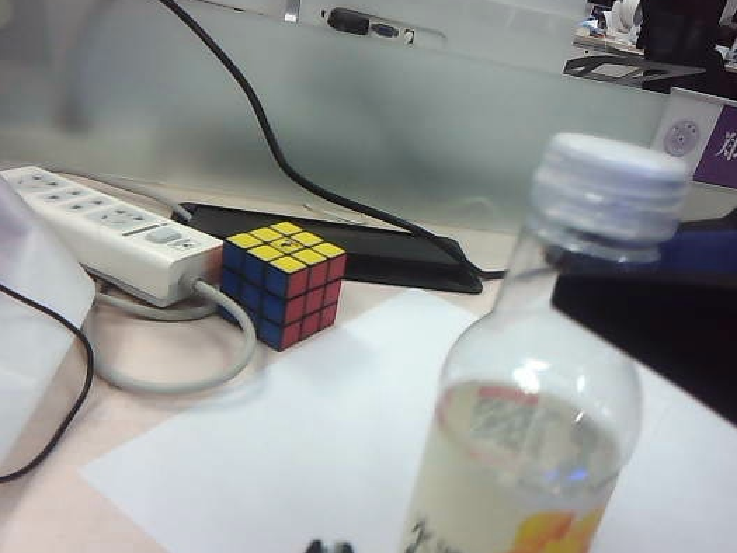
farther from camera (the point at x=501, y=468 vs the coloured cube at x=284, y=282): the coloured cube at x=284, y=282
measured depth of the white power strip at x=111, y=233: 0.418 m
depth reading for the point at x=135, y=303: 0.421 m
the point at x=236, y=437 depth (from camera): 0.334 m
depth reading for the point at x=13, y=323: 0.327 m
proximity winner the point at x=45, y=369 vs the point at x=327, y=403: the point at x=45, y=369
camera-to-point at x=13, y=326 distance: 0.325 m
